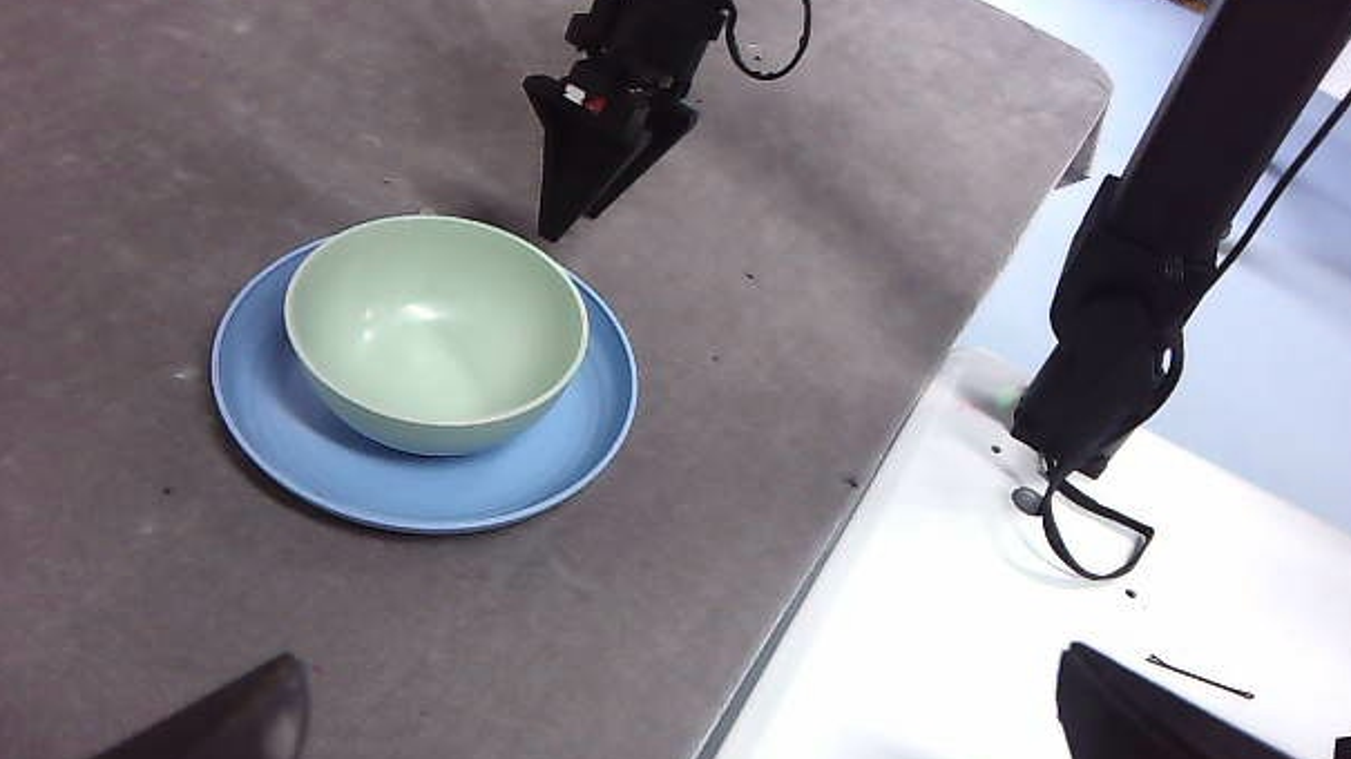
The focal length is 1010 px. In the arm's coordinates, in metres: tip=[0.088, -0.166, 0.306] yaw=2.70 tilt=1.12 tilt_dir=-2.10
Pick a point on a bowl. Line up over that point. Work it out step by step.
Bowl: at (436, 322)
Spot straight below the gripper: below the picture
Gap right in the picture ≈ -0.088 m
Gap up in the picture ≈ 0.343 m
Picture right, in the arm's axes = (cos(yaw), sin(yaw)) = (cos(2.70), sin(2.70)) = (-0.904, 0.427)
Picture up, in the arm's axes = (-sin(yaw), cos(yaw)) = (-0.427, -0.904)
Move = gap right · picture right + gap up · picture up = -0.088 · (-0.904, 0.427) + 0.343 · (-0.427, -0.904) = (-0.067, -0.348) m
Target = tip + move = (0.088, -0.166) + (-0.067, -0.348) = (0.021, -0.514) m
Distance to move = √((-0.067)² + (-0.348)²) = 0.354 m
Lined up already (within 0.02 m)? 0.354 ≥ 0.02, so no
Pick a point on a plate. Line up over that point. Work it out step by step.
Plate: at (291, 456)
Spot straight below the gripper: below the picture
Gap right in the picture ≈ -0.138 m
Gap up in the picture ≈ 0.250 m
Picture right, in the arm's axes = (cos(yaw), sin(yaw)) = (cos(2.70), sin(2.70)) = (-0.904, 0.427)
Picture up, in the arm's axes = (-sin(yaw), cos(yaw)) = (-0.427, -0.904)
Move = gap right · picture right + gap up · picture up = -0.138 · (-0.904, 0.427) + 0.250 · (-0.427, -0.904) = (0.018, -0.285) m
Target = tip + move = (0.088, -0.166) + (0.018, -0.285) = (0.106, -0.451) m
Distance to move = √(0.018² + (-0.285)²) = 0.286 m
Lined up already (within 0.02 m)? 0.286 ≥ 0.02, so no
